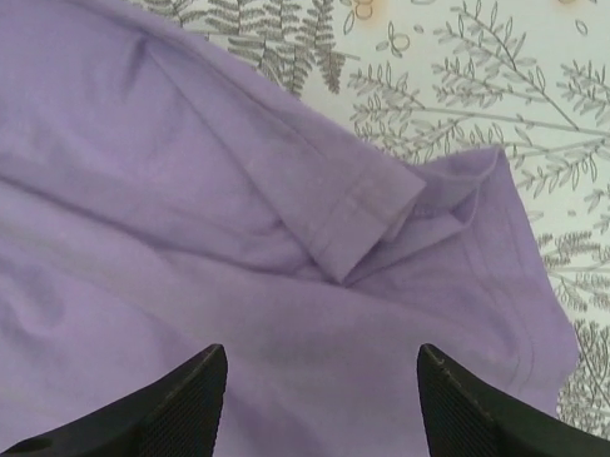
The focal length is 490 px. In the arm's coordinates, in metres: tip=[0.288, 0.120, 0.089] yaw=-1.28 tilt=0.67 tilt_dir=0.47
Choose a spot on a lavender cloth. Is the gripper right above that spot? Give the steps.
Lavender cloth: pixel (137, 205)
Going straight down, the gripper lands at: (343, 306)
Error right in the image ≈ -0.100 m
Error up in the image ≈ 0.042 m
Image right, in the arm's axes = (cos(yaw), sin(yaw)) = (cos(-1.28), sin(-1.28)) = (0.287, -0.958)
Image up, in the arm's axes = (-sin(yaw), cos(yaw)) = (0.958, 0.287)
Move = error right * image right + error up * image up = -0.100 * (0.287, -0.958) + 0.042 * (0.958, 0.287) = (0.012, 0.108) m
New position = tip + move = (0.288, 0.120) + (0.012, 0.108) = (0.300, 0.228) m
Distance to move = sqrt(0.012^2 + 0.108^2) = 0.109 m
Lined up (within 0.02 m)? 0.109 >= 0.02, so no
